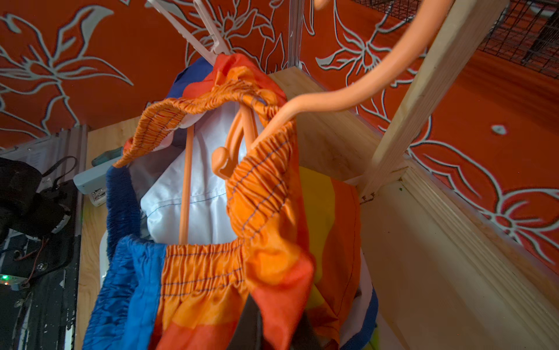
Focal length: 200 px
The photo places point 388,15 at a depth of 451 mm.
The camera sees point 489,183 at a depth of 391 mm.
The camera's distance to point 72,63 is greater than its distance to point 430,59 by 297 mm.
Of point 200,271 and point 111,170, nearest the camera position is point 200,271.
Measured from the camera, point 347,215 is 249 mm away.
